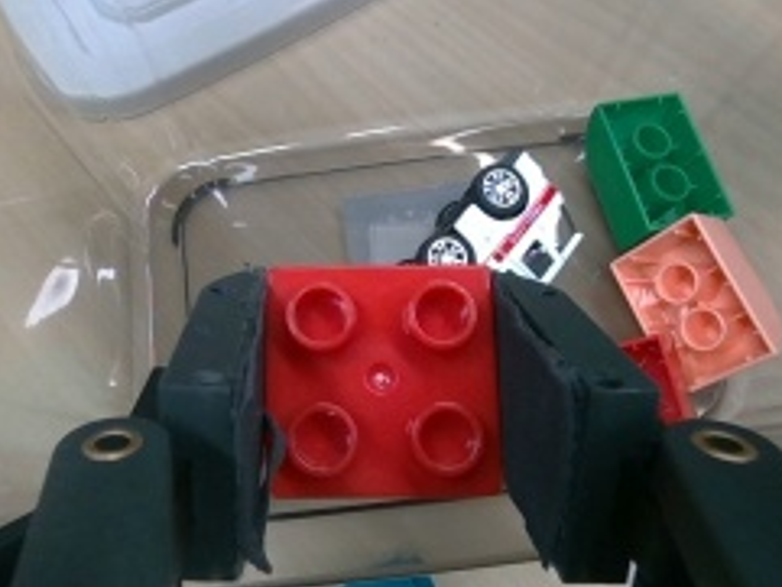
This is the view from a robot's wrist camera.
Question: Sweeping the gripper from the image's left edge toward its right edge, which object does it meet first, the salmon brick @ (696, 296) or the red brick @ (378, 384)? Answer in JSON.
Answer: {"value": "the red brick"}

Question: If the red brick @ (378, 384) tows the green brick @ (653, 170) behind it, which way is the pair heading in the image, right or left? Answer in JSON.
Answer: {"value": "left"}

Question: Printed on a clear overhead transparency and flipped over, which side of the salmon brick @ (696, 296) would the small white toy car @ (498, 218) show up on, right or left? Answer in JSON.
Answer: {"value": "right"}

Question: Suppose someone rolled the small white toy car @ (498, 218) directly at the green brick @ (653, 170). Would it head toward the right or left of the photo? Answer in JSON.
Answer: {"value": "right"}

